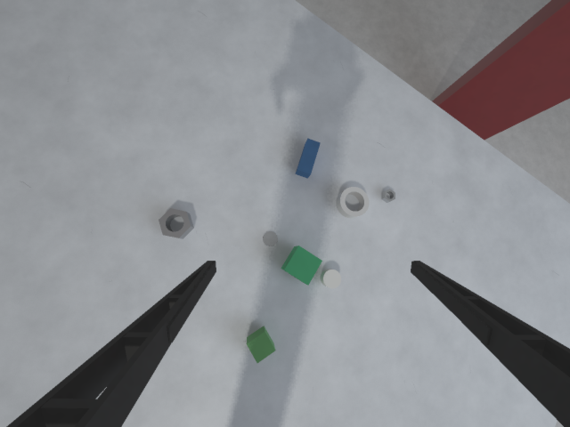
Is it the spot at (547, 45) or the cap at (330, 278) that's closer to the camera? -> Going with the cap at (330, 278).
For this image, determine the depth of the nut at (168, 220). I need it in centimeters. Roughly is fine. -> That's 35 cm.
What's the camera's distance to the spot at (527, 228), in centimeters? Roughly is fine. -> Somewhere near 44 cm.
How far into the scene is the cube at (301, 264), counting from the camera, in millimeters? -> Estimated at 337 mm.
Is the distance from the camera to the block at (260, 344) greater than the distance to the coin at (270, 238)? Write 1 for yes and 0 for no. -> 0
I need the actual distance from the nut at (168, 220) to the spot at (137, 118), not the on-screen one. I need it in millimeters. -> Roughly 171 mm.
